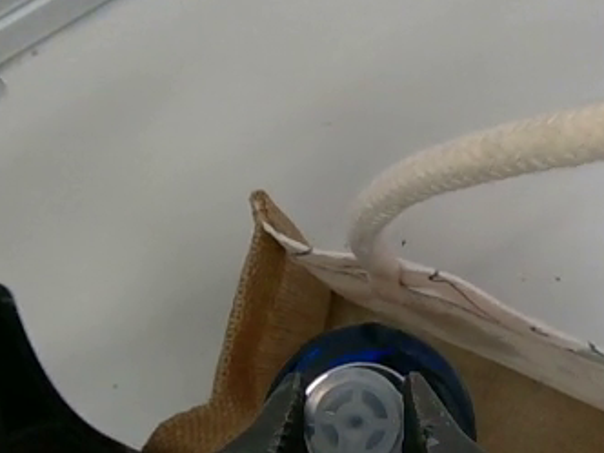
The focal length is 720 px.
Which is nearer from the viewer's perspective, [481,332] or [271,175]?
[481,332]

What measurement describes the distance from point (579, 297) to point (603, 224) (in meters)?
0.042

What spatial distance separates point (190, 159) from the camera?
414 mm

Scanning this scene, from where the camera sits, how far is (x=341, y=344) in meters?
0.181

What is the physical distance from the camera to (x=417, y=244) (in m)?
0.379

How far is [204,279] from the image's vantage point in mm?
391

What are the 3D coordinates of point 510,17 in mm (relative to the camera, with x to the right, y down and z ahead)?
(120, -120, 410)

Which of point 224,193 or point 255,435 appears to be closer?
point 255,435

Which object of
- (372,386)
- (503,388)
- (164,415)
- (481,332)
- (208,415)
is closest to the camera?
(372,386)

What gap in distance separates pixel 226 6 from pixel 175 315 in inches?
7.35

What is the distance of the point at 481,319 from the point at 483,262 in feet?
0.442

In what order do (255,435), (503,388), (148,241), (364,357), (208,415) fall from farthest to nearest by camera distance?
1. (148,241)
2. (503,388)
3. (208,415)
4. (364,357)
5. (255,435)

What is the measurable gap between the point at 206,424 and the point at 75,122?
10.20 inches

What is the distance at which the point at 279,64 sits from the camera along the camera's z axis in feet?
1.388

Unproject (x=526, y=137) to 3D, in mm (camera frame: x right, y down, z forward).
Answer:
(40, -16, 124)

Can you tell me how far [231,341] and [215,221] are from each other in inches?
7.07

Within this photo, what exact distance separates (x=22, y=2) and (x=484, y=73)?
0.290 metres

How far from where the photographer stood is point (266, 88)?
420mm

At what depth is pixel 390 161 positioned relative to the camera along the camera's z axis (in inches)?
15.56

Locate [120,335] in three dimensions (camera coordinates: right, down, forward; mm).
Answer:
(-96, 59, 388)

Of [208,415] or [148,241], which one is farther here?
[148,241]

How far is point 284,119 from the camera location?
0.412m

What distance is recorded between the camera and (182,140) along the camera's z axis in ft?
1.371
